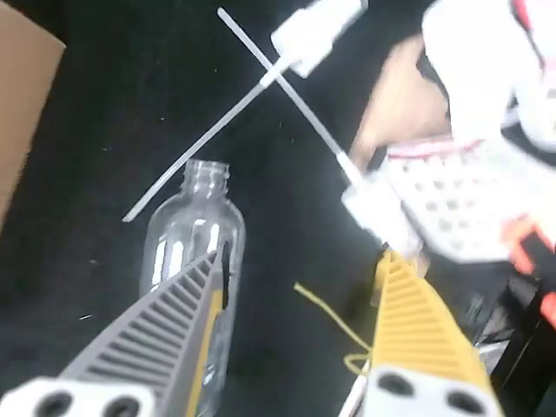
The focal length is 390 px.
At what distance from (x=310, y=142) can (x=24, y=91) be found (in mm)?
132

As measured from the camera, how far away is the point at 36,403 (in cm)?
6.9

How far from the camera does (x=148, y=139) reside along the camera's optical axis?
0.199 m

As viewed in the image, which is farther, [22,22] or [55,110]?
[55,110]

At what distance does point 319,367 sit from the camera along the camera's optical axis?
0.664 feet

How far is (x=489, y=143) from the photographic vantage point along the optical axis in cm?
17.6

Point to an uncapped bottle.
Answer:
[192,235]

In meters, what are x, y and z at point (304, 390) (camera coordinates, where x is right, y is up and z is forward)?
(0.019, -0.096, 0.203)

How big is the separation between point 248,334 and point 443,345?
130 mm

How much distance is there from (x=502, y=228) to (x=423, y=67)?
83 mm

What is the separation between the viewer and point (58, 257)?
0.660ft

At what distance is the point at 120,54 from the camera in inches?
7.79

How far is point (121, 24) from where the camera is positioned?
0.648ft

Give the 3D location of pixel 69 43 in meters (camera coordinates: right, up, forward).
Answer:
(-0.099, 0.079, 0.198)

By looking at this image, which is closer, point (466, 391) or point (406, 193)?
point (466, 391)

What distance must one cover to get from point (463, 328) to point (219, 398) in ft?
0.417

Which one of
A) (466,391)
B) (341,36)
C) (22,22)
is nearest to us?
(466,391)

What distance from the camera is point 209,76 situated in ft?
0.644
